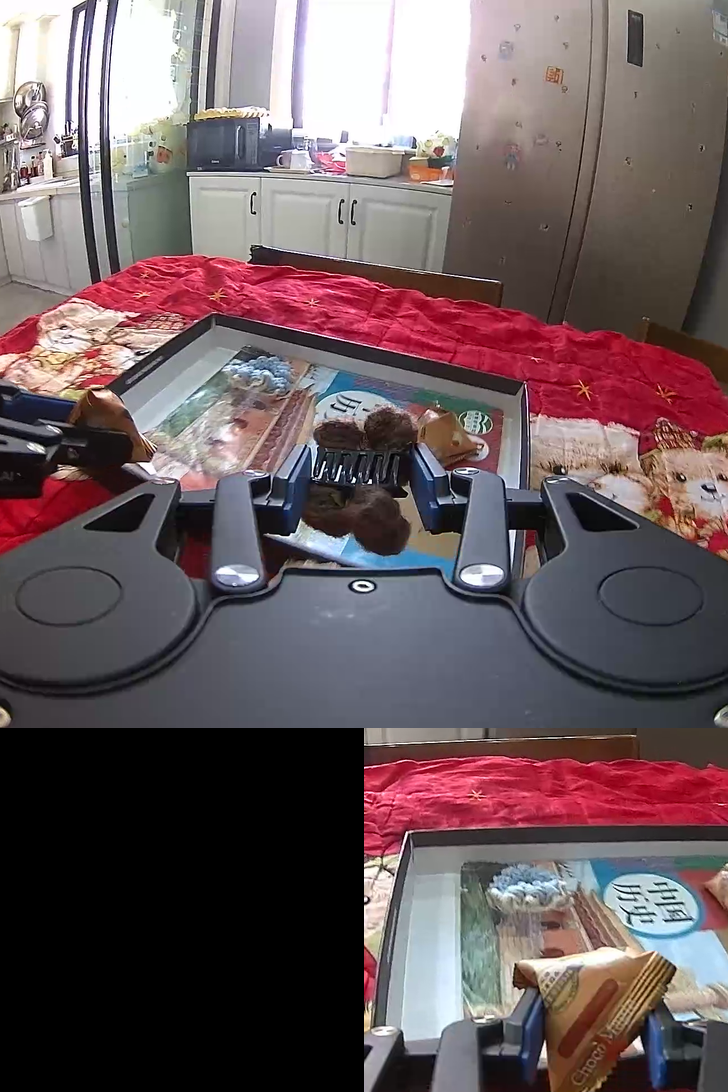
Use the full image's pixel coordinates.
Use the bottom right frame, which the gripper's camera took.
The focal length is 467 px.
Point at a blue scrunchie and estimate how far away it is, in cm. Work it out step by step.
Position in the image: (528, 888)
Edges: (486, 890), (569, 884)
Apparent span = √((569 − 486)² + (890 − 884)²) = 83 px
Physical span ≈ 5.8 cm
Distance = focal length × physical span / apparent span = 467 × 5.8 / 83 = 32.6 cm
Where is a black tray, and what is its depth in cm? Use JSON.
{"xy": [391, 941], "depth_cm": 25.7}
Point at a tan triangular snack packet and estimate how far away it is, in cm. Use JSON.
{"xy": [597, 1010], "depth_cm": 13.9}
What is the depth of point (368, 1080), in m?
0.071
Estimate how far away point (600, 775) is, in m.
0.557
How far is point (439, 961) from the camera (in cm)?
28.3
